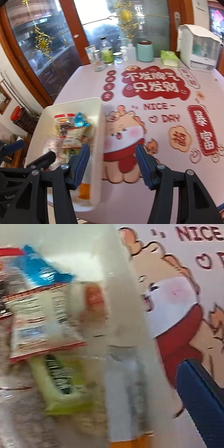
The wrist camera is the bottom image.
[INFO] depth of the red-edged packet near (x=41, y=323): 24.2cm
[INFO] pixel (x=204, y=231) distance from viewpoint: 40.1cm
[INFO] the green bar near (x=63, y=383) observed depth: 22.8cm
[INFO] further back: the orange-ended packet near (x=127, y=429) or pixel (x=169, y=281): pixel (x=169, y=281)
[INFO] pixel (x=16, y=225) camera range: 26.4cm
